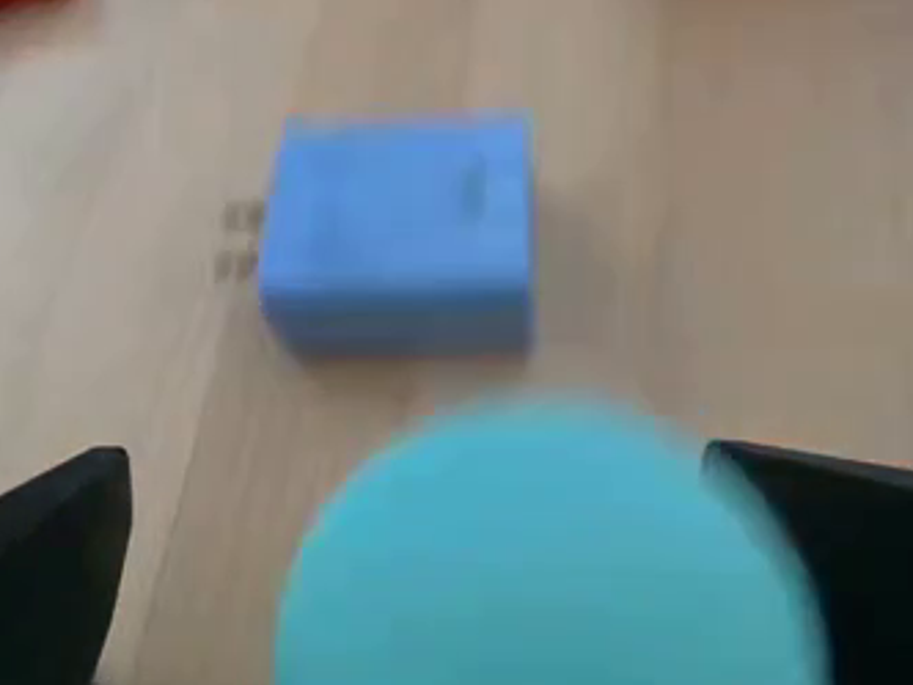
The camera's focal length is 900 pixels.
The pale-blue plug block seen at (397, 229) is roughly 5 cm across.
